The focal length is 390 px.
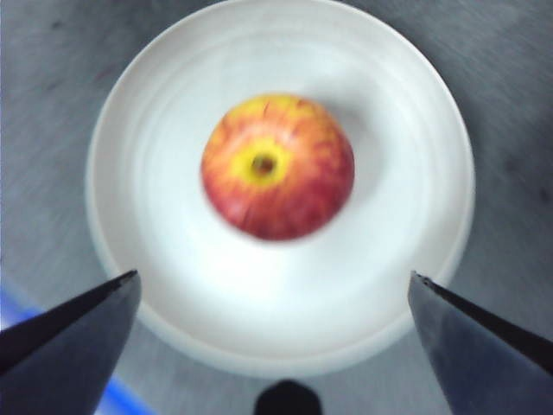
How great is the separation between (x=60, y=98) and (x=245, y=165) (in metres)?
0.152

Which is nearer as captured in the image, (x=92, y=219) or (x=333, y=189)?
(x=333, y=189)

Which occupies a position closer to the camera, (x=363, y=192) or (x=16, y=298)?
(x=363, y=192)

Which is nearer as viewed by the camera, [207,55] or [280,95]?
[280,95]

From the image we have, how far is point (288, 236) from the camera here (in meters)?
0.170

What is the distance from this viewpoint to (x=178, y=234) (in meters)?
0.232

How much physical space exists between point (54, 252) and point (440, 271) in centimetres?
23.0

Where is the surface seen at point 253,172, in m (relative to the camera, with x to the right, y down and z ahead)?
(-0.013, -0.014, 0.166)

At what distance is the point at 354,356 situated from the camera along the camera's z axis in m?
0.228

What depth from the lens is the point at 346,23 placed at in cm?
20.9

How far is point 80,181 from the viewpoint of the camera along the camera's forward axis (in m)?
0.243

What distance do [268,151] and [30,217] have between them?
177 mm

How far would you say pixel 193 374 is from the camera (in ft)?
0.785

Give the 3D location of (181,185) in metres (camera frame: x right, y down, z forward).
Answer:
(-0.061, -0.012, 0.232)

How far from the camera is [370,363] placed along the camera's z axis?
0.227 metres

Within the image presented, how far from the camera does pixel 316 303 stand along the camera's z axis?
22.5cm

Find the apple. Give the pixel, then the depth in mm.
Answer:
(278,167), 163 mm

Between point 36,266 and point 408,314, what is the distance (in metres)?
0.226
